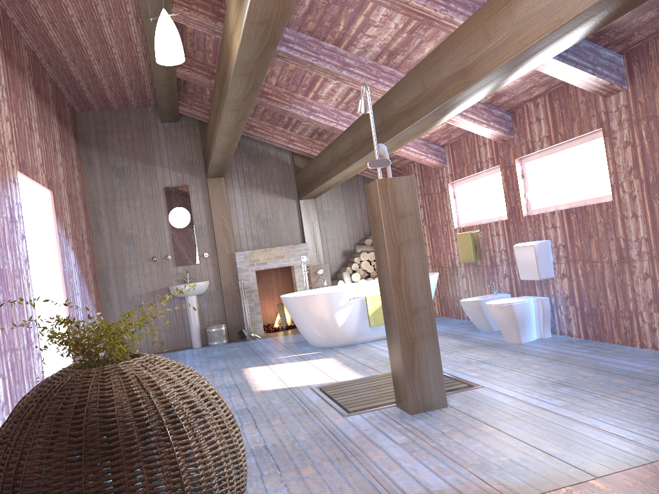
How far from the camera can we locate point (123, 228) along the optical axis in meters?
8.34

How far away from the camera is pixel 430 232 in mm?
7943

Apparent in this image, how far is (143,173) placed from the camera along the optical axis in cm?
845

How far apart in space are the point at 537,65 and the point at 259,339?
19.4ft

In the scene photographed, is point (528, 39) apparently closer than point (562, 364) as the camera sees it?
Yes

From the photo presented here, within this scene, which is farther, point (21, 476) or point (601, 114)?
point (601, 114)

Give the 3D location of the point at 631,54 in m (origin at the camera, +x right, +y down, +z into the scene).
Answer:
(2.18, -1.39, 4.13)

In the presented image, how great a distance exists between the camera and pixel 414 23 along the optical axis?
14.9 feet

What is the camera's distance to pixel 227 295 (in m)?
8.57

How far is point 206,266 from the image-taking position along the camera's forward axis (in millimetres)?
8609

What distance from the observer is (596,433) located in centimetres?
280

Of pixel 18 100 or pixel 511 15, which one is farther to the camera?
pixel 18 100

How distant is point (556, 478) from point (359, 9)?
369 centimetres

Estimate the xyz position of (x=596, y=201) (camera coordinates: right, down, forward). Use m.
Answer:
(2.23, -0.38, 4.76)

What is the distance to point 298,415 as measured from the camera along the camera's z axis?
3.88 meters

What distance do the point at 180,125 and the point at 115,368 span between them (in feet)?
23.2

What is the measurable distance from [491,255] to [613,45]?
9.13 ft

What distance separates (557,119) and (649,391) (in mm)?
2585

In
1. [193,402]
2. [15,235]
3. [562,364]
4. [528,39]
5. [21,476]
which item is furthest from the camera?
[15,235]

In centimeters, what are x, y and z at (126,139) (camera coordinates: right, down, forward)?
(-299, -158, 841)

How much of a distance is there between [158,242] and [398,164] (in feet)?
12.3

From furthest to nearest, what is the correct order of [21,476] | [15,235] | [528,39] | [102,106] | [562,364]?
1. [102,106]
2. [15,235]
3. [562,364]
4. [528,39]
5. [21,476]

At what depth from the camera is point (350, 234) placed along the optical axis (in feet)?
30.2
